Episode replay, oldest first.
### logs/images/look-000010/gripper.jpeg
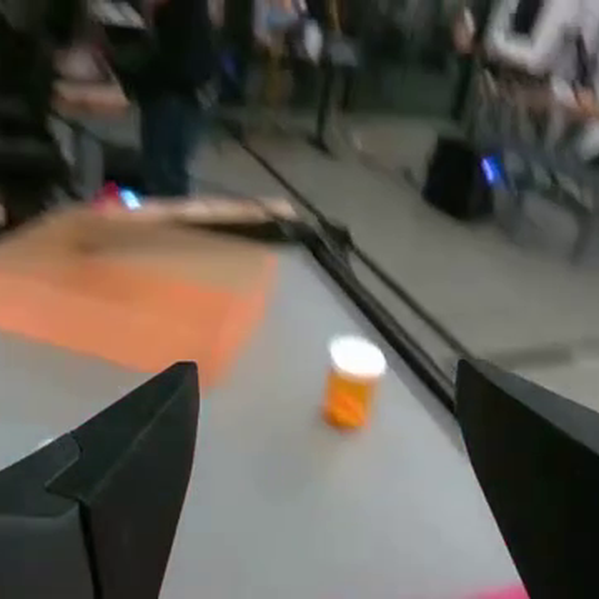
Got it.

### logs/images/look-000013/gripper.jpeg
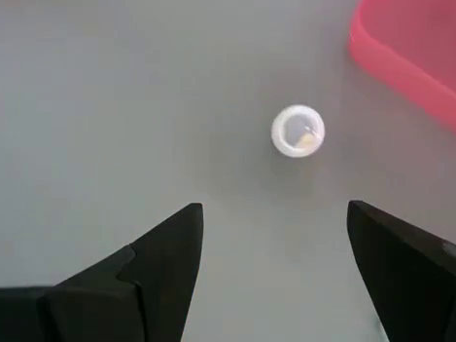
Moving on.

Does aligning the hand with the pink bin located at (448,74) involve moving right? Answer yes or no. Yes.
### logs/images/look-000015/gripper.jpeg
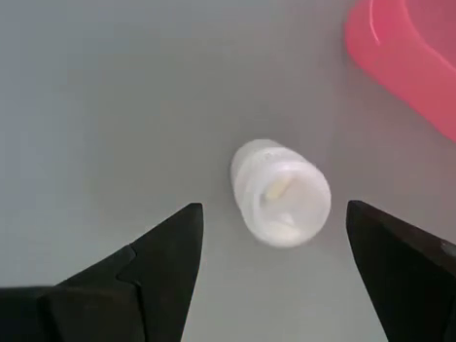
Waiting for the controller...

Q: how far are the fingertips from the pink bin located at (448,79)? Around 102 mm.
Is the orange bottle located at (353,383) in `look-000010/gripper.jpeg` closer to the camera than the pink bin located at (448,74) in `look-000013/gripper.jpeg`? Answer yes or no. No.
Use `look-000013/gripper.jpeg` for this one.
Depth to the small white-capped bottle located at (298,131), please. Around 240 mm.
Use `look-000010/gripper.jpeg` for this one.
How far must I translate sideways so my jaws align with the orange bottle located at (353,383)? Right 37 mm.
